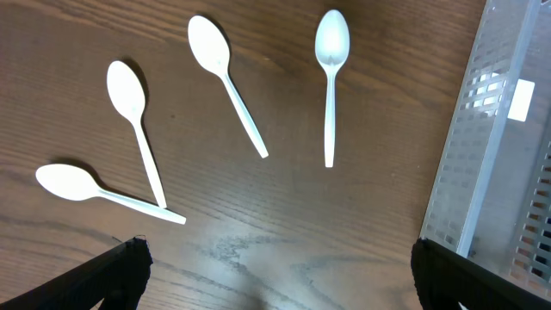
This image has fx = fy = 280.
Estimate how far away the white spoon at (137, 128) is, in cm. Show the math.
Physical span ≈ 17.0 cm
Opposite edges: (115, 61), (164, 208)
Span in the image = √((164 − 115)² + (208 − 61)²) = 155 px
Depth = focal length × physical span / span in the image = 280 × 17.0 / 155 = 30.7 cm
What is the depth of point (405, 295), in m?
0.322
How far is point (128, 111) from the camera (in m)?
0.310
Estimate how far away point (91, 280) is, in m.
0.069
